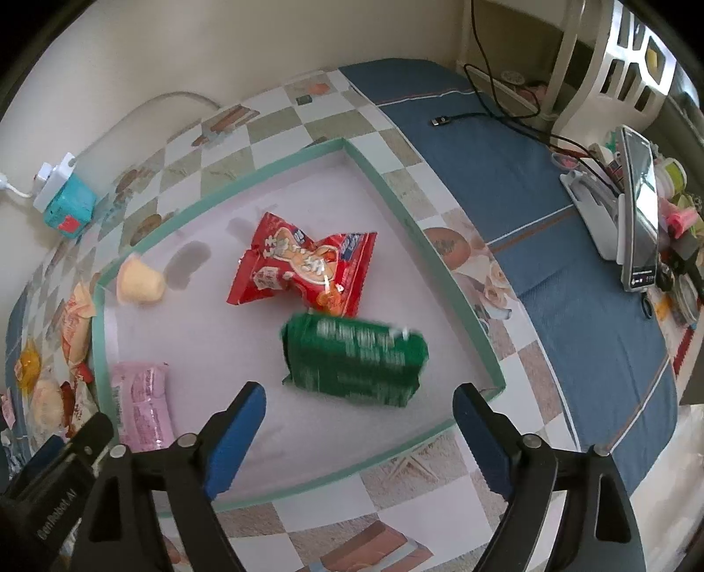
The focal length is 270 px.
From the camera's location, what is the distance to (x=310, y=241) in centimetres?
16.6

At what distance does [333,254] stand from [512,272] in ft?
0.453

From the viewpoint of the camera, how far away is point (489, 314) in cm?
17.7

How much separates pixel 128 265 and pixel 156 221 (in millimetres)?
95

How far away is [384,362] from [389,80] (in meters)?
0.392

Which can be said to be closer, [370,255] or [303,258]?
[303,258]

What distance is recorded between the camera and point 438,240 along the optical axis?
0.647 ft

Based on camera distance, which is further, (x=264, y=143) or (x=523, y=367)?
(x=264, y=143)

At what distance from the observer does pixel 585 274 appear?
18.1 centimetres

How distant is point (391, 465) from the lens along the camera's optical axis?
15.2 cm

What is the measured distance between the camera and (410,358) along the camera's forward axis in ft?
0.428

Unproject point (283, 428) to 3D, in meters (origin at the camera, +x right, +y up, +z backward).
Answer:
(-0.049, -0.078, -0.161)

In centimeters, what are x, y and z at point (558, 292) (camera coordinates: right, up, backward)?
(16.6, 1.5, -17.8)

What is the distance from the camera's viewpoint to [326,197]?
0.214 metres

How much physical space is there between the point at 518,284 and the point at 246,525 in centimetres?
27.7

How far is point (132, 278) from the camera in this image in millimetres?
173

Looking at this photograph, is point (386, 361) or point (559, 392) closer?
point (386, 361)
